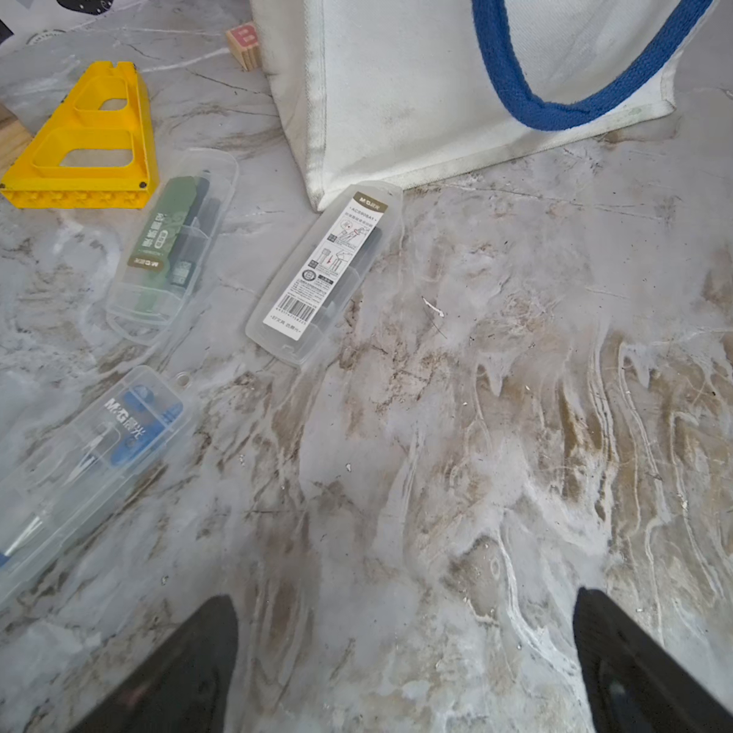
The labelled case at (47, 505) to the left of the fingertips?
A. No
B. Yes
B. Yes
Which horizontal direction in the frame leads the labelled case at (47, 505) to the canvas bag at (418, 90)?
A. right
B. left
A. right
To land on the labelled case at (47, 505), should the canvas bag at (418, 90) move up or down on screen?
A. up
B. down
B. down
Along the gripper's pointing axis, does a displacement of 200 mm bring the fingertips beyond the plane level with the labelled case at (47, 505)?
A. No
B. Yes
B. Yes
